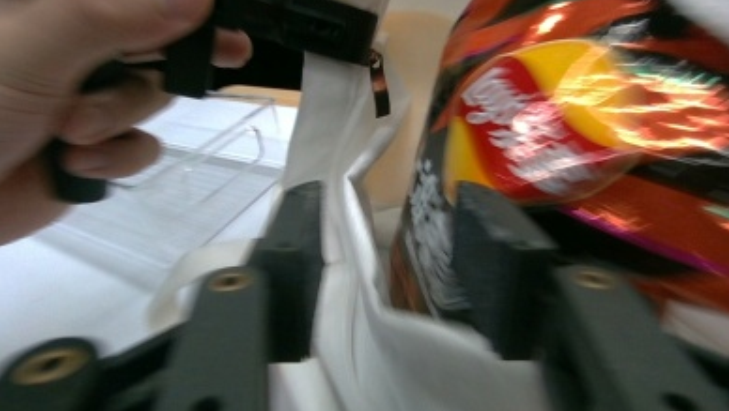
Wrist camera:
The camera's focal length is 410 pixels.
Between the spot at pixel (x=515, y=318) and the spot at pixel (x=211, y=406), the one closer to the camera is the spot at pixel (x=211, y=406).
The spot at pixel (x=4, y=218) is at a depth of 7 inches.
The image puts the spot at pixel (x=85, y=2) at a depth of 5 inches.
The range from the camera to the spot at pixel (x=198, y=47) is 6 inches.
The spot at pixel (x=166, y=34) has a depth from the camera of 5 inches.
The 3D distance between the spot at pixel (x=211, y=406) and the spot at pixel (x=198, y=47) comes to 5 inches.
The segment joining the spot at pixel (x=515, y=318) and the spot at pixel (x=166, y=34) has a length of 5 inches.
